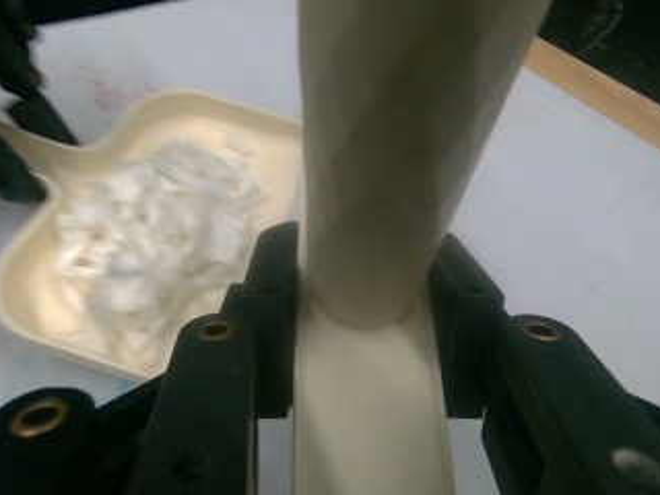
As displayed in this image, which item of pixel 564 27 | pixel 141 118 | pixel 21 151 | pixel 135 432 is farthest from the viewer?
pixel 564 27

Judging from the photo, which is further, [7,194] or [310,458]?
[7,194]

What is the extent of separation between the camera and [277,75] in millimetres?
325

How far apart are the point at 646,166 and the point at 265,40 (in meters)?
0.29

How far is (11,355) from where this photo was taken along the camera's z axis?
0.595 ft

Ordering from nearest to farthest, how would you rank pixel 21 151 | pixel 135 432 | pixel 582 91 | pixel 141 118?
pixel 135 432
pixel 21 151
pixel 141 118
pixel 582 91

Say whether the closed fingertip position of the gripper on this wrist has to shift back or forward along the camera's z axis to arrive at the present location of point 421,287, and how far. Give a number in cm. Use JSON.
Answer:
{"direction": "back", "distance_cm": 1.9}

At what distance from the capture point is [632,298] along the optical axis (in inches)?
9.31

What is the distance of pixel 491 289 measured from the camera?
0.08 meters

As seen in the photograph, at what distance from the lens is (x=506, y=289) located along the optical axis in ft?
0.75

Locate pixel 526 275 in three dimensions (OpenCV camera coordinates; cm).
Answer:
(10.3, 1.5, 23.7)

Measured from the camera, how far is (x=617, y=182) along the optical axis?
0.29 meters

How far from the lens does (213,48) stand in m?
0.34

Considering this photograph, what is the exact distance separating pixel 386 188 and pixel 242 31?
1.142 ft

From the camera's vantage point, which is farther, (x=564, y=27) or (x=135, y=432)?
(x=564, y=27)

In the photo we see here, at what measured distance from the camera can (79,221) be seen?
212mm

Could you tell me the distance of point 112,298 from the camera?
19.7 centimetres

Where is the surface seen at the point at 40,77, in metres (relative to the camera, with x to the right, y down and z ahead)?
(-0.142, -0.083, 0.213)

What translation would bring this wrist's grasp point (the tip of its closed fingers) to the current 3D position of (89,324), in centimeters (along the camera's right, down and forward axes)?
(-11.1, 2.7, 8.0)

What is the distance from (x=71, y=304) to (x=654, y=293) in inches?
11.41

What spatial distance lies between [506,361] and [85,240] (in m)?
0.20

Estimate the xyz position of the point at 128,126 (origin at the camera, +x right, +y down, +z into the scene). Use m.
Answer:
(-0.115, -0.069, 0.252)

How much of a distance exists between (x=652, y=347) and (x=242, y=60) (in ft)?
1.02

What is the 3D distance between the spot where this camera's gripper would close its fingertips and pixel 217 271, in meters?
0.12

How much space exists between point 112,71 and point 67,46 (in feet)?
0.16

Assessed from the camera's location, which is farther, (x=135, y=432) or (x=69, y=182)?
(x=69, y=182)

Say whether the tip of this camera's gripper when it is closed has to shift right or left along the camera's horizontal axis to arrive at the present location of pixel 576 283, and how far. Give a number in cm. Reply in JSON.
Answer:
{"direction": "right", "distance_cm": 12.4}
